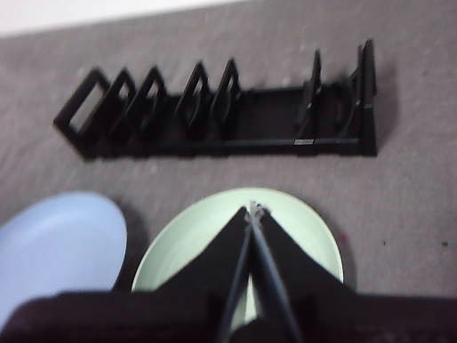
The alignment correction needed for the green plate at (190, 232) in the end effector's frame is 7.0 centimetres left and 18.0 centimetres down.
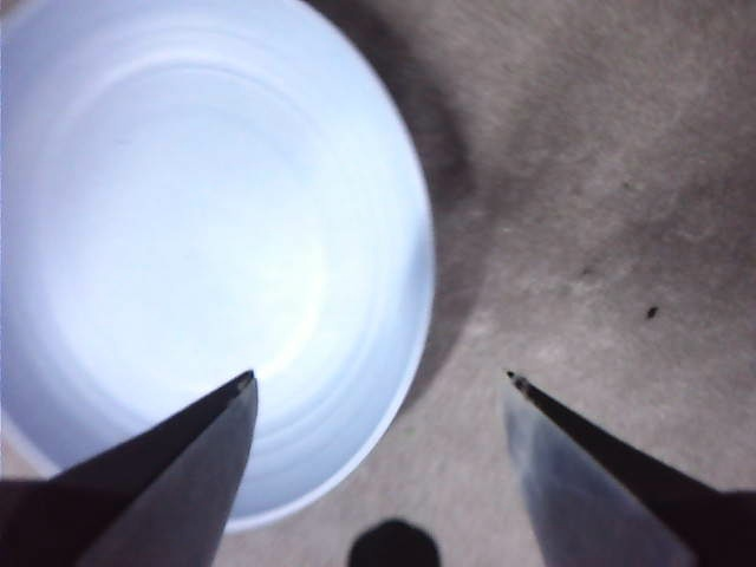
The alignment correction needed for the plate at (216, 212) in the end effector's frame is 6.4 centimetres left and 2.4 centimetres up.
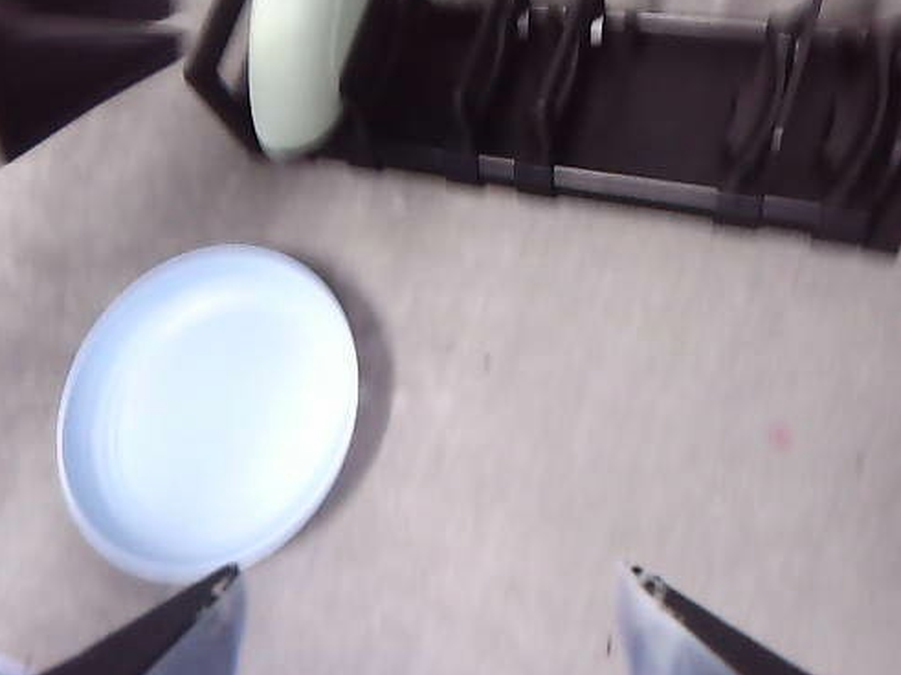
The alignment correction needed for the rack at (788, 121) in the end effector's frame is 18.5 centimetres right and 6.4 centimetres up.
